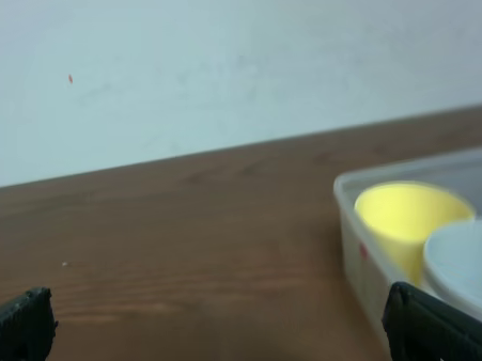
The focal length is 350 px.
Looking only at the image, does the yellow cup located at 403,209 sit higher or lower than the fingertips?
higher

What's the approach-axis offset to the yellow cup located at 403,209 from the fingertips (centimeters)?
~17.4 cm

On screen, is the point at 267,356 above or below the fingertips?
below

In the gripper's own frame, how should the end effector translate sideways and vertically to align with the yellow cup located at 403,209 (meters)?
right by 0.158 m / down by 0.075 m

